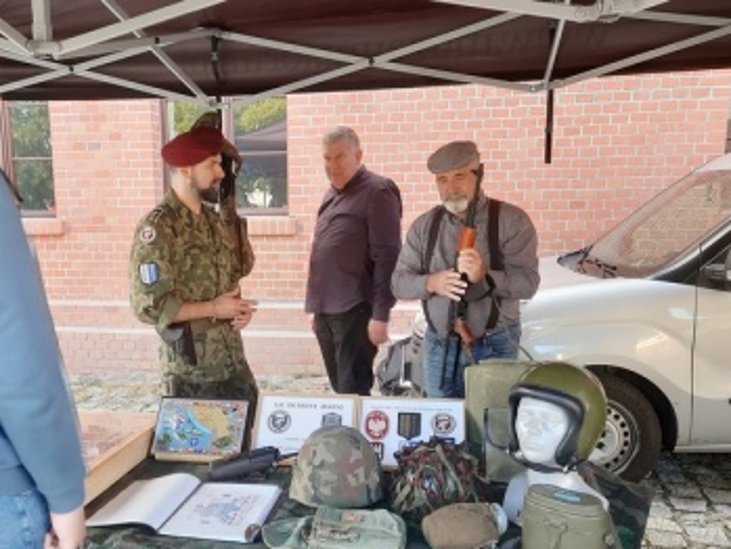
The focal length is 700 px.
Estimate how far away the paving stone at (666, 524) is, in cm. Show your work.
Opposite edges: (645, 525), (682, 529)
Actual size ≈ 18.8 cm
Size in the image = √((682 − 645)² + (529 − 525)²) = 37 px
Distance from the camera = focal length × actual size ÷ size in the image = 700 × 18.8 ÷ 37 = 355.7 cm
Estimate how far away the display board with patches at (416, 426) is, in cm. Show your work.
Opposite edges: (359, 428), (465, 428)
Actual size ≈ 33.0 cm
Size in the image = 465 − 359 = 106 px
Distance from the camera = focal length × actual size ÷ size in the image = 700 × 33.0 ÷ 106 = 217.9 cm
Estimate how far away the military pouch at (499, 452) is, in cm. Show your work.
Opposite edges: (501, 409), (504, 482)
Actual size ≈ 20.9 cm
Size in the image = √((504 − 501)² + (482 − 409)²) = 73 px
Distance from the camera = focal length × actual size ÷ size in the image = 700 × 20.9 ÷ 73 = 200.4 cm
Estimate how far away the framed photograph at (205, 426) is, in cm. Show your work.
Opposite edges: (154, 428), (245, 432)
Actual size ≈ 30.1 cm
Size in the image = √((245 − 154)² + (432 − 428)²) = 91 px
Distance from the camera = focal length × actual size ÷ size in the image = 700 × 30.1 ÷ 91 = 231.5 cm
